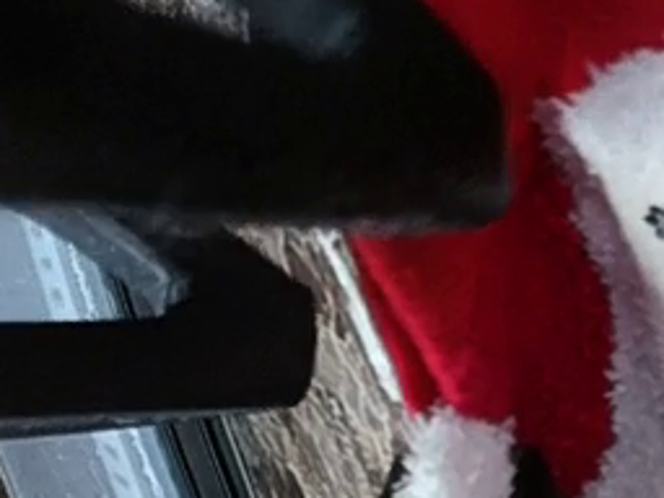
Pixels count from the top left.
Can you see whether point (76, 286) or point (613, 447) is farther from the camera? Point (76, 286).
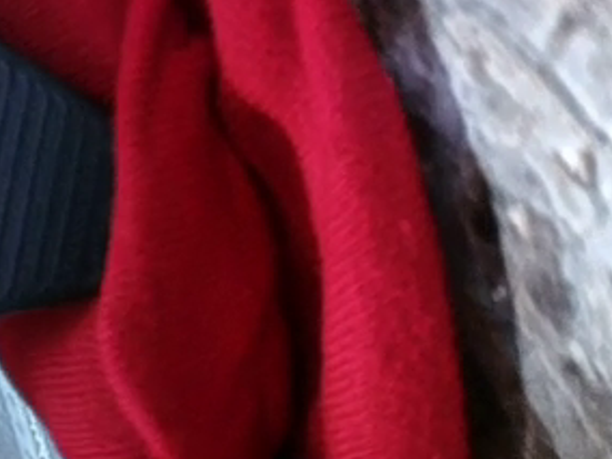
Can you see whether point (1, 384) or point (212, 231) is farther from the camera? Point (1, 384).
